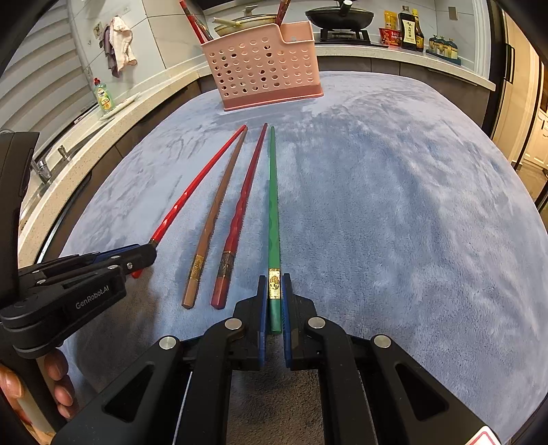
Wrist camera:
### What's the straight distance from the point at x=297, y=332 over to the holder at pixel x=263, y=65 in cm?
36.1 centimeters

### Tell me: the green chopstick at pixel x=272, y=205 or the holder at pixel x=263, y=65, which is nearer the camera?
the green chopstick

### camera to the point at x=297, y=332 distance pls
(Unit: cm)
7.1 centimeters

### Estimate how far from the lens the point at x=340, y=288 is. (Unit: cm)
11.7 centimeters

